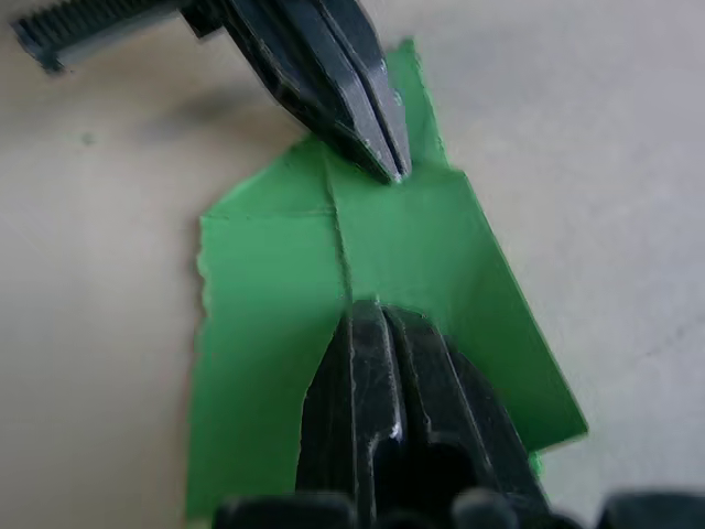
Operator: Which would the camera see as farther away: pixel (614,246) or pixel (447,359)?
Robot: pixel (614,246)
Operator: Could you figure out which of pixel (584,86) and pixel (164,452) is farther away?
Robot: pixel (584,86)
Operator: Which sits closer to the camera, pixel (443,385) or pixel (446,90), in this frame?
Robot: pixel (443,385)
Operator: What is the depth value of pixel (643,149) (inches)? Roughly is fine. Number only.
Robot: 5
